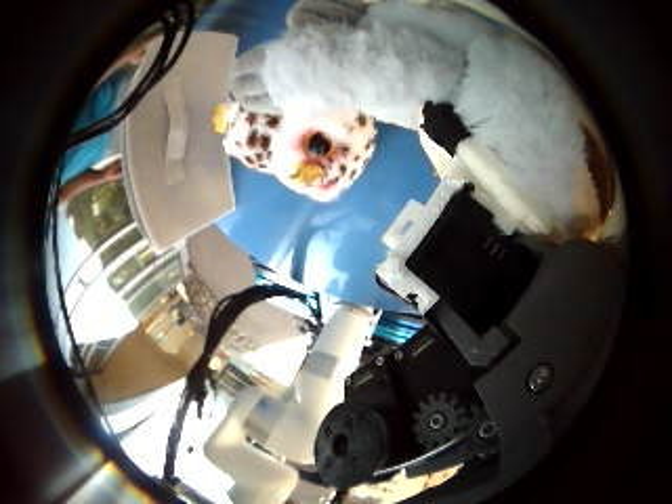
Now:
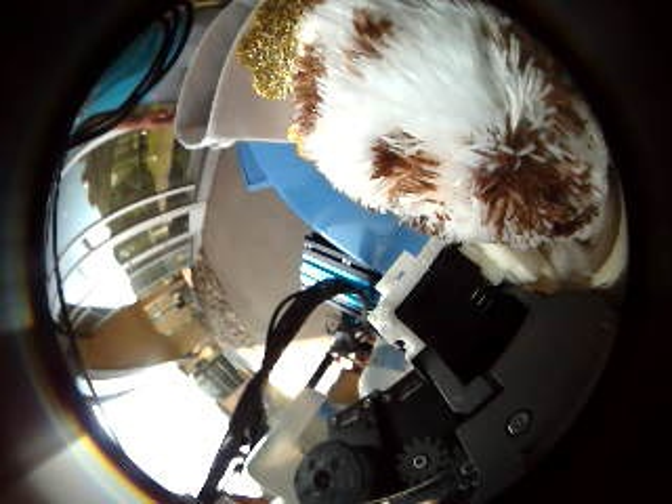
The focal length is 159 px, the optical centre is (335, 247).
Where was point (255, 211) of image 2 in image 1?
hidden
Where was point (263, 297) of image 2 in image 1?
hidden
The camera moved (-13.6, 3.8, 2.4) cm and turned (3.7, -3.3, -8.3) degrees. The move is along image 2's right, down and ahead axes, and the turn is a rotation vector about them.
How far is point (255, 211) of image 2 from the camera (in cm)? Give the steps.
In image 1: hidden, so can't triangulate
Estimated depth: about 158.4 cm
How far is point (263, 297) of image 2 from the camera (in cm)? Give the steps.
In image 1: hidden, so can't triangulate
Estimated depth: about 230.3 cm
